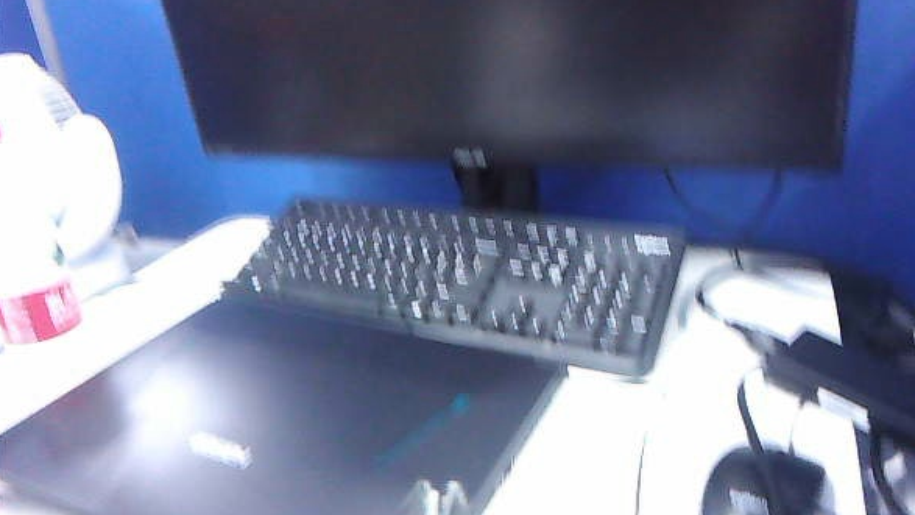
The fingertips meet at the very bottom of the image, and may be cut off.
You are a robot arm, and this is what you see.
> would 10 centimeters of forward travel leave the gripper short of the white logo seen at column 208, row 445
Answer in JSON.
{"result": true}
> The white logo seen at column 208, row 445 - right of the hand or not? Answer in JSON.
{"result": false}
